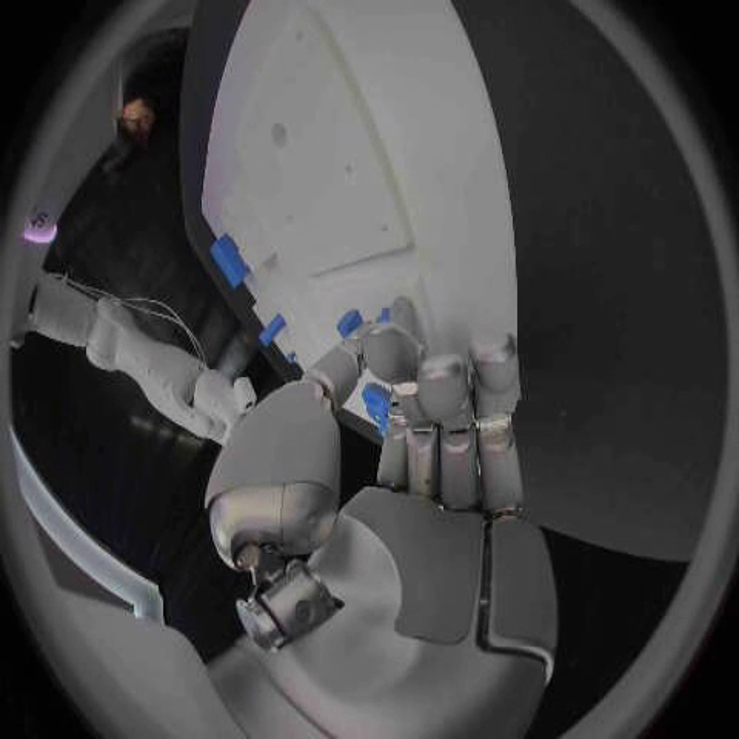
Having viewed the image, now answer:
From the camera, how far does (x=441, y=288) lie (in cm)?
11.4

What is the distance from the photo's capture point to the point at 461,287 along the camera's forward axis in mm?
106

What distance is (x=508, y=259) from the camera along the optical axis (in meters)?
0.080

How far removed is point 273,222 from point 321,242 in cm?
6.5

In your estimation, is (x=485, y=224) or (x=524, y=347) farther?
(x=524, y=347)

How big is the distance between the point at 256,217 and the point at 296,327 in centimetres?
11.8

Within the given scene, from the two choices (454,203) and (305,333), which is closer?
(454,203)

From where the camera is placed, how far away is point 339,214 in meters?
0.112

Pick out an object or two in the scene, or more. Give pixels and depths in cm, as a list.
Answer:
- small blue peg (374, 407): 24.9 cm

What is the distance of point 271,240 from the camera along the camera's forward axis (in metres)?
0.182

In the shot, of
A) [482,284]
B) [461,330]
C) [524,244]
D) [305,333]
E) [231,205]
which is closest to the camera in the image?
[524,244]

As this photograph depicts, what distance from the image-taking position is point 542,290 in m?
0.080

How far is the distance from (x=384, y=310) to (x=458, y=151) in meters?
0.090

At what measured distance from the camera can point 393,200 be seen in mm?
90

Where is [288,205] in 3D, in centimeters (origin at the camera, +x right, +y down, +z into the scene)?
(-6.4, -9.9, 13.3)

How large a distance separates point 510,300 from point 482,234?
31mm

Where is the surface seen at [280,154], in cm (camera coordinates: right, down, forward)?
(-6.2, -11.5, 10.5)

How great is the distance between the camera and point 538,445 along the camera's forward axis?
142mm
